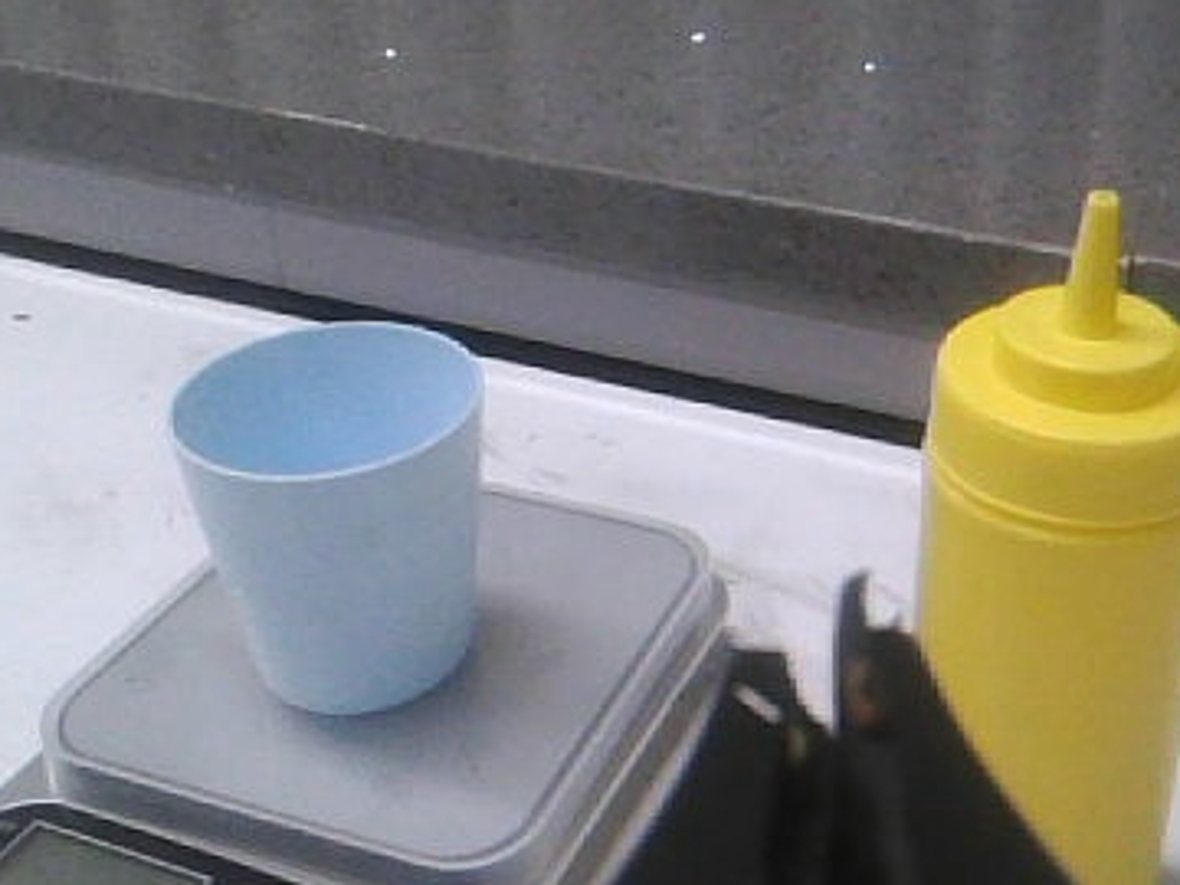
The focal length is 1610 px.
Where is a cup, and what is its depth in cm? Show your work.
Pixel: (322, 437)
Edges: (326, 326), (326, 712)
Size in pixels = 712 − 326 = 386 px
Real size ≈ 10.0 cm
Distance = focal length × real size ÷ size in pixels = 1610 × 10.0 ÷ 386 = 41.7 cm
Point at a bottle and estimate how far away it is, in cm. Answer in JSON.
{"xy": [1080, 431], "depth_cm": 30.9}
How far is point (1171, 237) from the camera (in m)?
0.56
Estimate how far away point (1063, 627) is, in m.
0.32
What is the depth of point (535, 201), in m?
0.62
